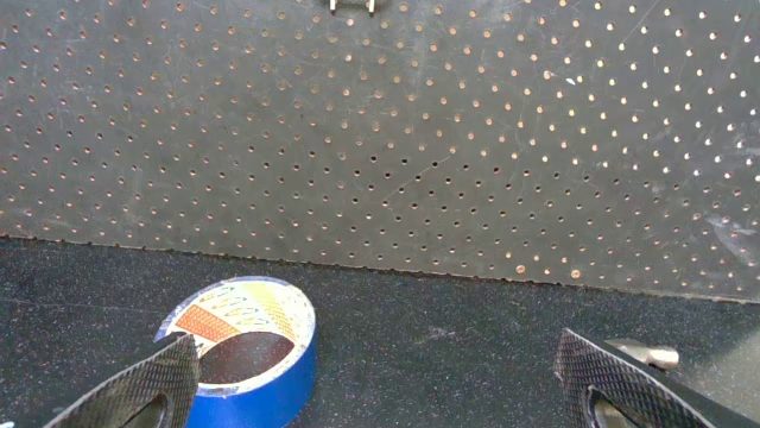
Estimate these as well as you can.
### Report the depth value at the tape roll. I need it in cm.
27.1

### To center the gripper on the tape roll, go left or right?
left

